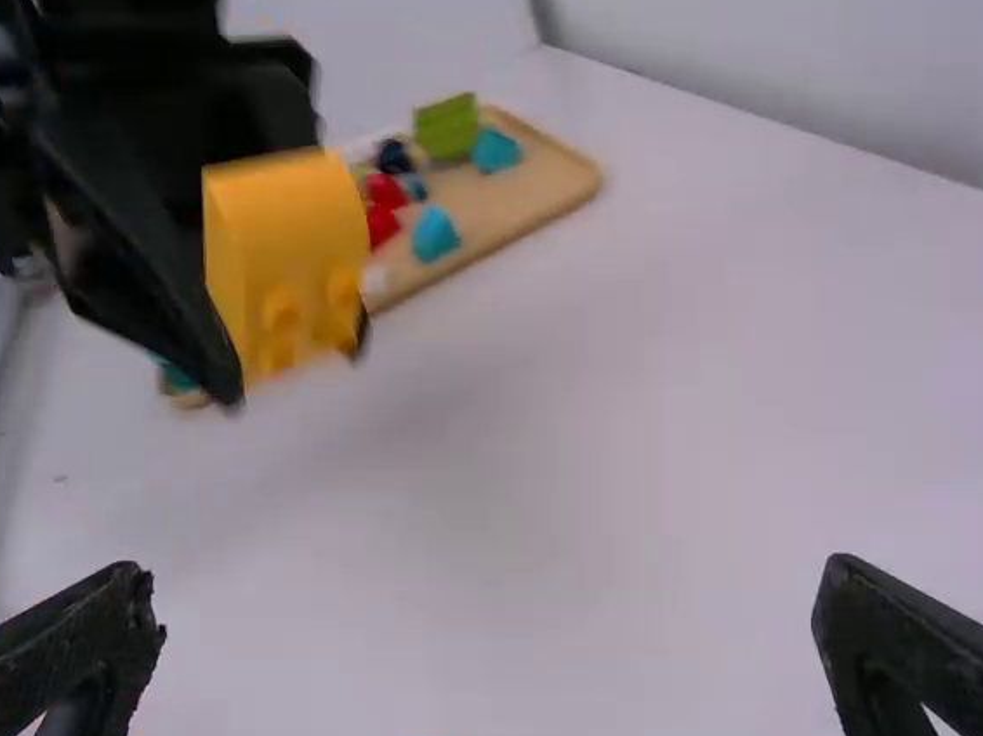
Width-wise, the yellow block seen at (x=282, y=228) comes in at 37 mm.
